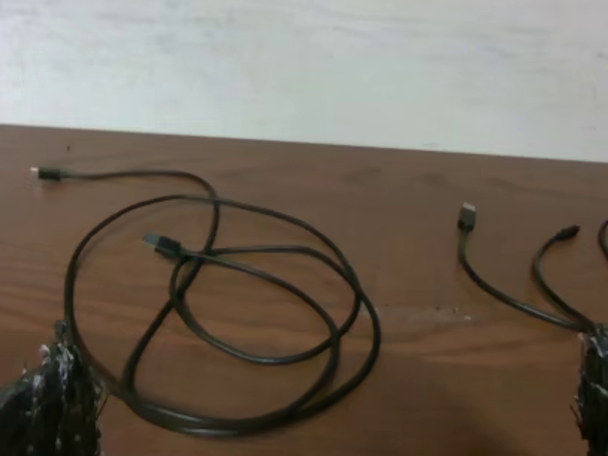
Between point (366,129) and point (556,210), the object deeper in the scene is point (366,129).
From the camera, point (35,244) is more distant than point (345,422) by 14.4 cm.
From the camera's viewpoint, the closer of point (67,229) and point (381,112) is point (67,229).
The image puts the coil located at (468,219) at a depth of 45.7 cm.
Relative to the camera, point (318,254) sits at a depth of 40.8 cm.
